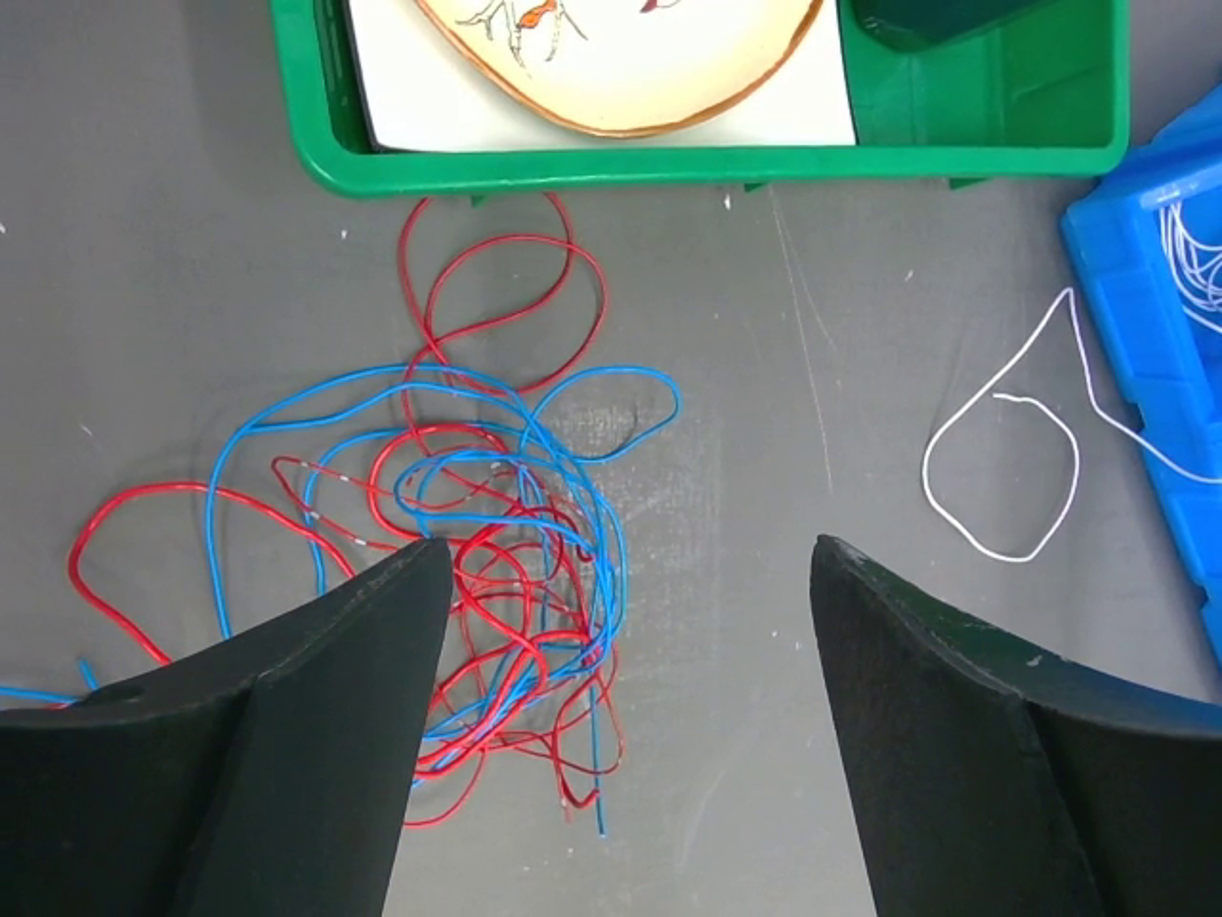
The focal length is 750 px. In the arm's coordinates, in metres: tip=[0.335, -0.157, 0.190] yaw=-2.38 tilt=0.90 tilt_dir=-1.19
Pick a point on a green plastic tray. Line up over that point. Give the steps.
Green plastic tray: at (1024, 96)
Where the gripper would land: (457, 485)
Error right in the image ≈ 0.290 m
Error up in the image ≈ 0.192 m
Image right, in the arm's axes = (cos(yaw), sin(yaw)) = (cos(-2.38), sin(-2.38)) = (-0.724, -0.690)
Image up, in the arm's axes = (-sin(yaw), cos(yaw)) = (0.690, -0.724)
Move = error right · image right + error up · image up = 0.290 · (-0.724, -0.690) + 0.192 · (0.690, -0.724) = (-0.077, -0.339) m
Goal = tip + move = (0.335, -0.157) + (-0.077, -0.339) = (0.258, -0.496) m
Length of the move = √((-0.077)² + (-0.339)²) = 0.348 m
Lined up before moving (within 0.02 m)? 0.348 ≥ 0.02, so no
